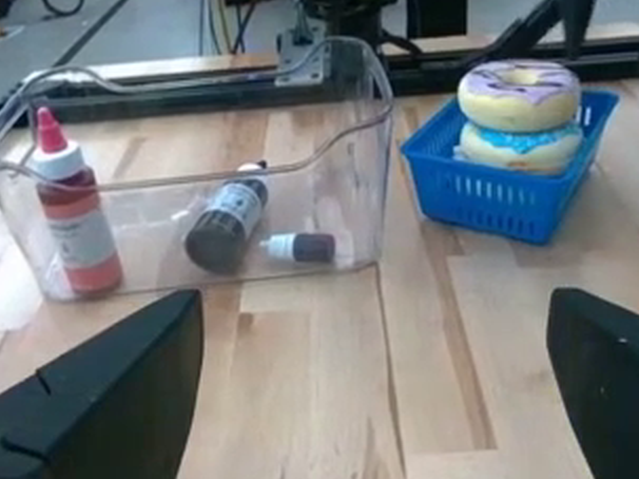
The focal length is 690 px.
**Question:** I'm curious how long the red bottle located at 70,197 is.
**Answer:** 12.1 centimetres.

**Question:** Find the true width of the red bottle located at 70,197.
**Answer:** 3.5 centimetres.

**Question:** What width must the gripper clear to close on the frosted donut located at 515,93?
**Answer:** 7.8 centimetres.

